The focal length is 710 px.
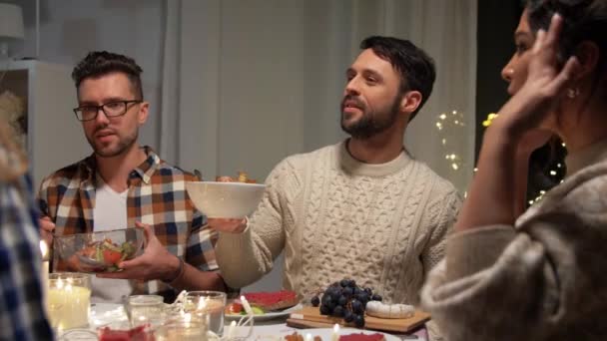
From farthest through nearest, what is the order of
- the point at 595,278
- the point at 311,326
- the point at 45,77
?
the point at 45,77 > the point at 311,326 > the point at 595,278

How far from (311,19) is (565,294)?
2.73 meters

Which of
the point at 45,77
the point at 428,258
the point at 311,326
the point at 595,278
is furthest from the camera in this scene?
the point at 45,77

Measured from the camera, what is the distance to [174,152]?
11.7 feet

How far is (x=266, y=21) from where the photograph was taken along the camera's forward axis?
3602 millimetres

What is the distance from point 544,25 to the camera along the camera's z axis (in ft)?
3.98

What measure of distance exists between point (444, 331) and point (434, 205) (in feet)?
4.65

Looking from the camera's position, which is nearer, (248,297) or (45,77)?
(248,297)

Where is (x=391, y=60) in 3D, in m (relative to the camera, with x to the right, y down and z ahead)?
(0.33, -0.41, 2.64)

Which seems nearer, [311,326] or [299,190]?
[311,326]

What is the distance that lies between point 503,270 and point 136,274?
1.42m

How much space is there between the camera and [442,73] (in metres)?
3.21

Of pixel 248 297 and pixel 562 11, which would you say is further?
pixel 248 297

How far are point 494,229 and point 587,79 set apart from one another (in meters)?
0.30

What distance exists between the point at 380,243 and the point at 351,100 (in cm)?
55

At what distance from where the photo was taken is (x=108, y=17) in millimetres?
3783

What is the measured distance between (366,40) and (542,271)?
5.88 ft

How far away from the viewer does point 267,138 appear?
3.60m

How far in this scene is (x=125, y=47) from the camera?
12.3ft

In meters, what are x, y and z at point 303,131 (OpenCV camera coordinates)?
(0.00, -0.20, 3.57)

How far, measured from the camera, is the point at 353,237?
2.46 meters

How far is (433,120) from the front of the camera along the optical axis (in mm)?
3195

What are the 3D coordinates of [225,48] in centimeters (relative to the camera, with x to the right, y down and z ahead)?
(-40, -62, 357)
